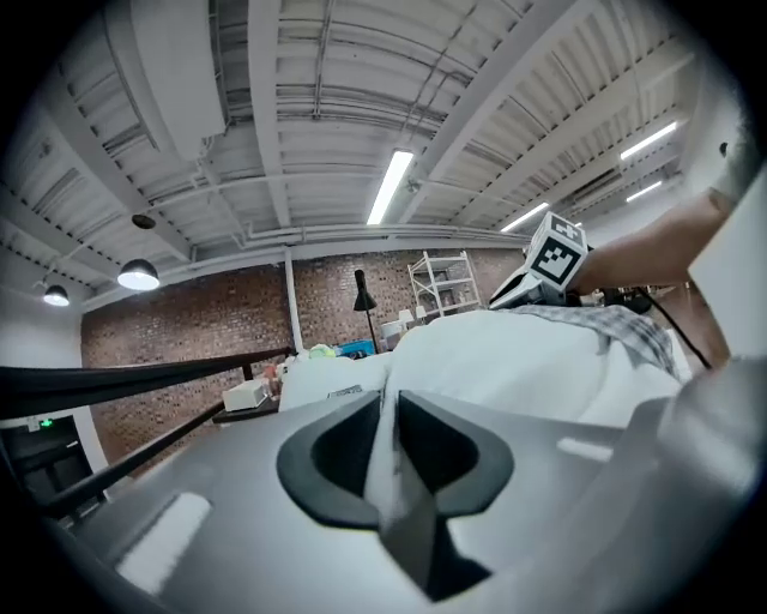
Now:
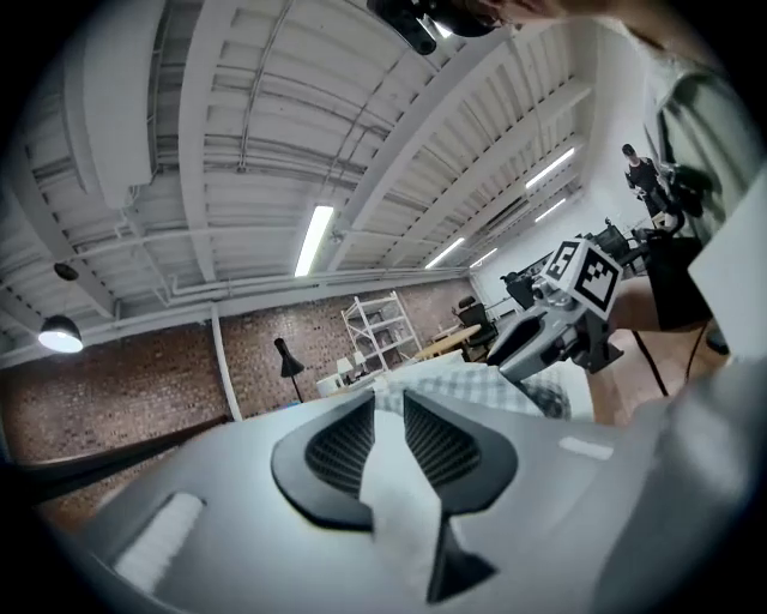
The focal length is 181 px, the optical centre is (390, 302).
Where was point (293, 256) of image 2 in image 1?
[367, 203]
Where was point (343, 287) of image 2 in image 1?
[412, 241]
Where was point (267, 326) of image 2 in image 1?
[336, 272]
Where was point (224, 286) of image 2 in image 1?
[298, 231]
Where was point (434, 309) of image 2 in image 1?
[502, 278]
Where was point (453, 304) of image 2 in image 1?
hidden
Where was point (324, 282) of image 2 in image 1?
[394, 234]
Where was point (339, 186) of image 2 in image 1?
[417, 134]
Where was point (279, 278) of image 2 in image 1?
[352, 227]
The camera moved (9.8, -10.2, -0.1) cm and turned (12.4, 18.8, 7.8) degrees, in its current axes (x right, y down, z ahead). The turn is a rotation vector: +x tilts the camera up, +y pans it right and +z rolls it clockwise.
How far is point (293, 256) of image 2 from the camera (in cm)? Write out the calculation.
Same point in image 1: (367, 203)
Lens distortion: too large to triangulate
Depth by eye ≈ 277.7 cm
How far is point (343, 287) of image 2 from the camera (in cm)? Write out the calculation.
Same point in image 1: (412, 241)
Lens distortion: small
Without the rotation = (412, 241) rotated by (-12.4, -18.8, -7.8) degrees = (347, 283)
Shift in x = 347 - 343 = 4 px, too small to triangulate
Depth by eye ≈ 374.9 cm
